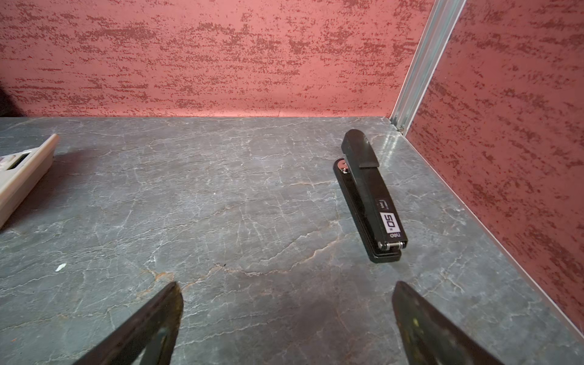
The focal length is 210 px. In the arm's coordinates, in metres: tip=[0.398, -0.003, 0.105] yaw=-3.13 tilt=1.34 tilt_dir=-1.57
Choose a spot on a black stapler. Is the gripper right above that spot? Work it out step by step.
Black stapler: pixel (363, 188)
Spot straight below the gripper: (286, 352)
Offset right in the image ≈ 0.082 m
Offset up in the image ≈ 0.126 m
Image right, in the arm's axes = (cos(yaw), sin(yaw)) = (cos(-3.13), sin(-3.13)) = (-1.000, -0.012)
Image up, in the arm's axes = (-sin(yaw), cos(yaw)) = (0.012, -1.000)
Move = offset right × image right + offset up × image up = 0.082 × (-1.000, -0.012) + 0.126 × (0.012, -1.000) = (-0.080, -0.127) m
New position = tip + move = (0.398, -0.003) + (-0.080, -0.127) = (0.318, -0.130) m
Distance to move = √((-0.080)² + (-0.127)²) = 0.150 m
Lined up (within 0.02 m)? 0.150 ≥ 0.02, so no
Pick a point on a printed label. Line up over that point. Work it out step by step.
Printed label: pixel (388, 217)
Spot straight below the gripper: (286, 352)
Offset right in the image ≈ 0.098 m
Offset up in the image ≈ 0.092 m
Image right, in the arm's axes = (cos(yaw), sin(yaw)) = (cos(-3.13), sin(-3.13)) = (-1.000, -0.012)
Image up, in the arm's axes = (-sin(yaw), cos(yaw)) = (0.012, -1.000)
Move = offset right × image right + offset up × image up = 0.098 × (-1.000, -0.012) + 0.092 × (0.012, -1.000) = (-0.097, -0.093) m
New position = tip + move = (0.398, -0.003) + (-0.097, -0.093) = (0.301, -0.096) m
Distance to move = √((-0.097)² + (-0.093)²) = 0.134 m
Lined up before moving (within 0.02 m)? 0.134 ≥ 0.02, so no
